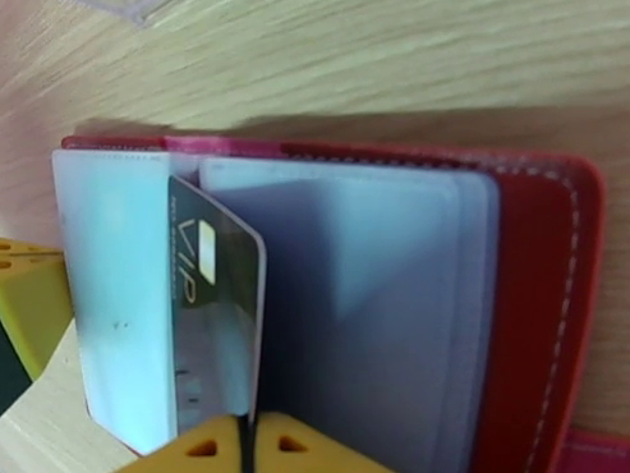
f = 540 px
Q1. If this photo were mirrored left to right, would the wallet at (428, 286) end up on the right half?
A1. No

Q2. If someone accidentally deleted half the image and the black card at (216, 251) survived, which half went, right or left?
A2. Right

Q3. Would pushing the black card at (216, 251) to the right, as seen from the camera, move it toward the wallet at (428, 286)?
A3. Yes

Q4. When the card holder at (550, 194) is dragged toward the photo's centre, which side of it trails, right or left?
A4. Right

